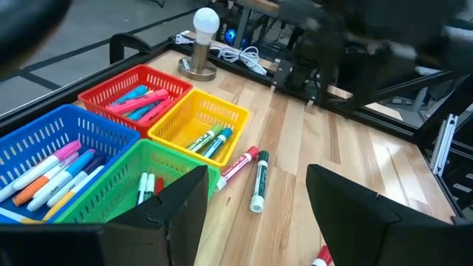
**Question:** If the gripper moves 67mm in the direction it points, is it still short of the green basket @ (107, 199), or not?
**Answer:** yes

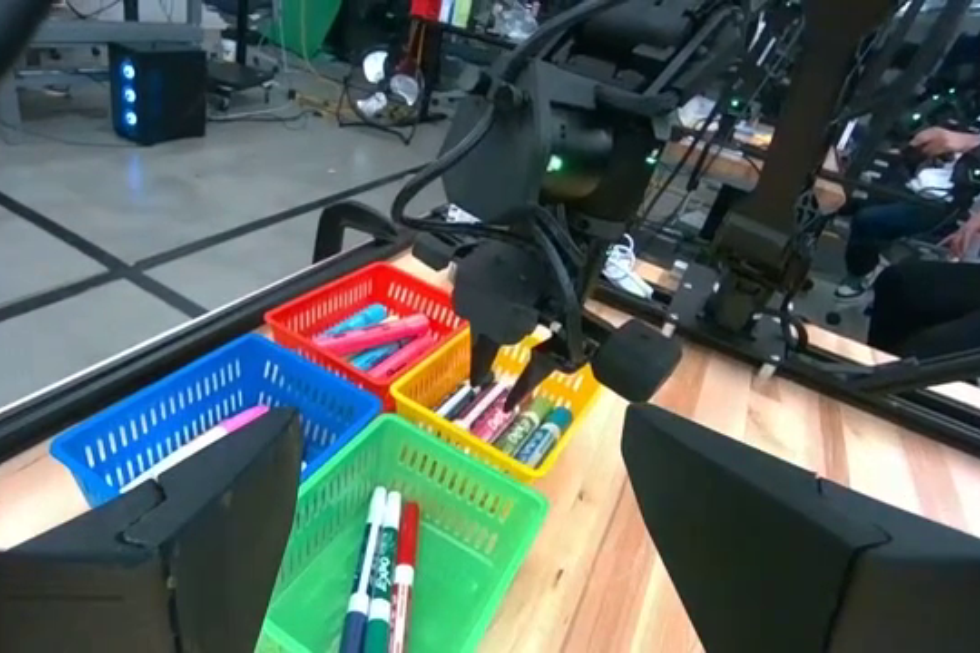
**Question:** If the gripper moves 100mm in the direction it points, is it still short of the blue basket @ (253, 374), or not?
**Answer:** yes

